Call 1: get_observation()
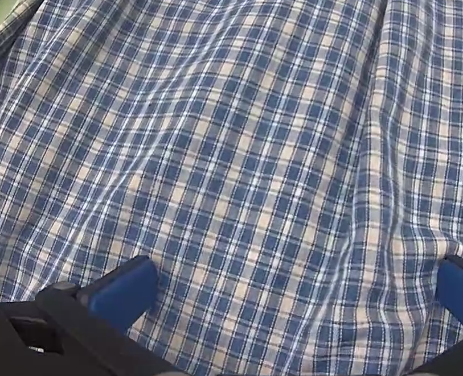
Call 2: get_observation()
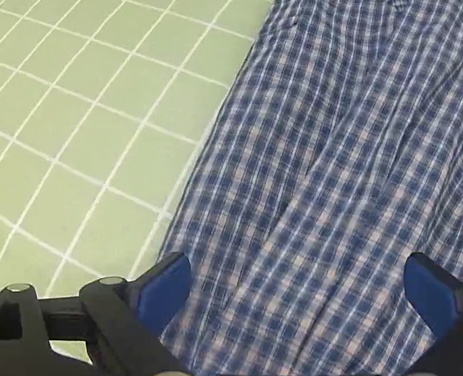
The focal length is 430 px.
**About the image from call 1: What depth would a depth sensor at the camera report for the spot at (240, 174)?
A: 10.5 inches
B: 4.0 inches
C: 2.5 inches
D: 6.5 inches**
D

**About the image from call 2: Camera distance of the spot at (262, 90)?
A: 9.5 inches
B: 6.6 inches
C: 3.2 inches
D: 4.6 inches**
A

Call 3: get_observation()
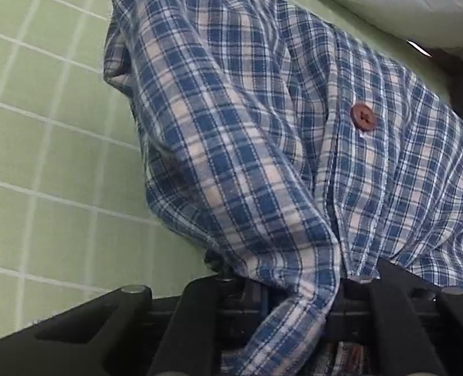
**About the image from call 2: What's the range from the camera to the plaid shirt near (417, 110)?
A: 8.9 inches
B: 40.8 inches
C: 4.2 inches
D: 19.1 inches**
A

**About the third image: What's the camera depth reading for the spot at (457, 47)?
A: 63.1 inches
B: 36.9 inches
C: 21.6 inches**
C

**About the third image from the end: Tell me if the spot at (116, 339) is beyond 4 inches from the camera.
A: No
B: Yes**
A

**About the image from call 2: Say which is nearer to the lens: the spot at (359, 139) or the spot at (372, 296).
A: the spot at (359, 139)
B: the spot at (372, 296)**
B

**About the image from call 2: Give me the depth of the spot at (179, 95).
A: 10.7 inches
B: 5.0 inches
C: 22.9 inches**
A

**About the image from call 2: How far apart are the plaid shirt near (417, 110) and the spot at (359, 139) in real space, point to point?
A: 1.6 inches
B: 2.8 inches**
A

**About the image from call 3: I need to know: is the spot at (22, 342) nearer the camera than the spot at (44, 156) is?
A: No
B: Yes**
B

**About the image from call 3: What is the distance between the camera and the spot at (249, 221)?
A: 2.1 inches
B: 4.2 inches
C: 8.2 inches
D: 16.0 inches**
B

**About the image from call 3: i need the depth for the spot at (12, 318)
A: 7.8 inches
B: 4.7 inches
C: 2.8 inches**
A

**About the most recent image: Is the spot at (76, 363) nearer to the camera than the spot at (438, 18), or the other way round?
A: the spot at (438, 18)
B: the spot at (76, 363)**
B

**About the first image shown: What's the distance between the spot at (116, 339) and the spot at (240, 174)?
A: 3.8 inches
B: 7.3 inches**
A

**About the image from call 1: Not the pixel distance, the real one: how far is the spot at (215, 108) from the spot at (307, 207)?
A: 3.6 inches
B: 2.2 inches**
B

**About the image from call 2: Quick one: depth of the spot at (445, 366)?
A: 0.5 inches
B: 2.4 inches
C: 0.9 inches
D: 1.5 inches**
B

